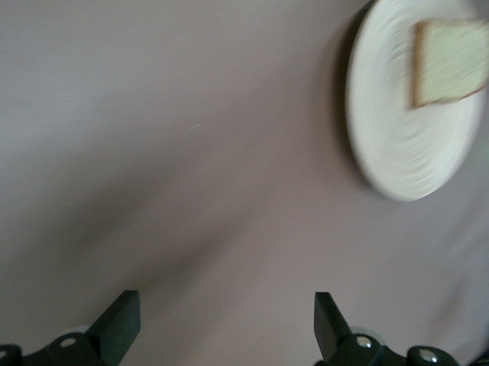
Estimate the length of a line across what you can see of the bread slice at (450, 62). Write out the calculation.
Real size ≈ 11.4 cm
Opposite edges: (450, 20), (450, 101)
Size in the image = 101 - 20 = 81 px
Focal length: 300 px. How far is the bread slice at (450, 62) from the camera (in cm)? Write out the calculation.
Depth = focal length × real size / size in the image = 300 × 11.4 / 81 = 42.2 cm
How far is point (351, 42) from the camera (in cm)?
38.0
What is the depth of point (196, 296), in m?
0.314
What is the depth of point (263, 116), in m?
0.328
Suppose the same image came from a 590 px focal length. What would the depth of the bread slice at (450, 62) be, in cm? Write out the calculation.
Depth = focal length × real size / size in the image = 590 × 11.4 / 81 = 83.0 cm
